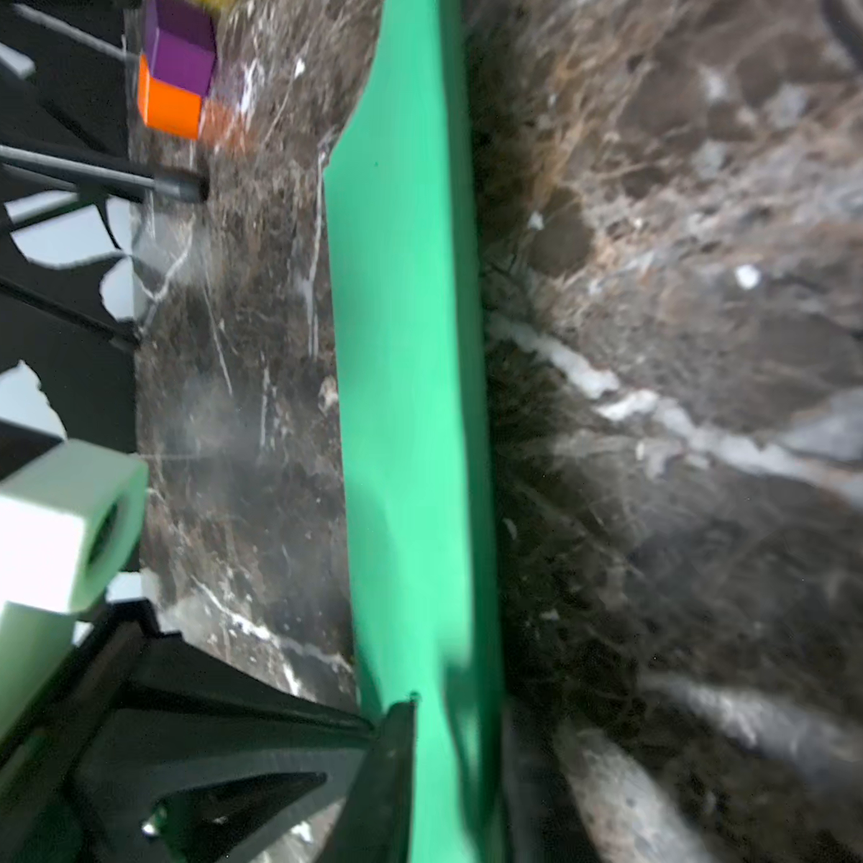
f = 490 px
In this image, how far are the gripper's fingertips from the orange block at x=170, y=109?

~14 inches.

